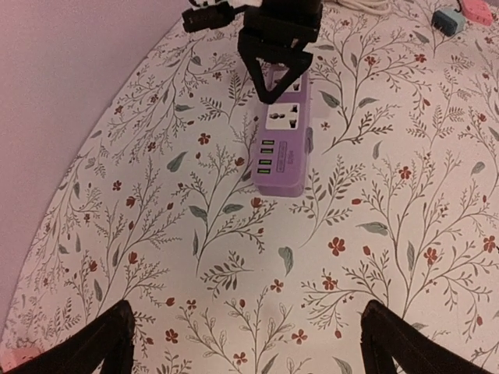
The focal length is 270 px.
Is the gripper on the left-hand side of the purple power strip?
Yes
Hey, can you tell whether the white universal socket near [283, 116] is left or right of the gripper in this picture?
right
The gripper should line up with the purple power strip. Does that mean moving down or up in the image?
up
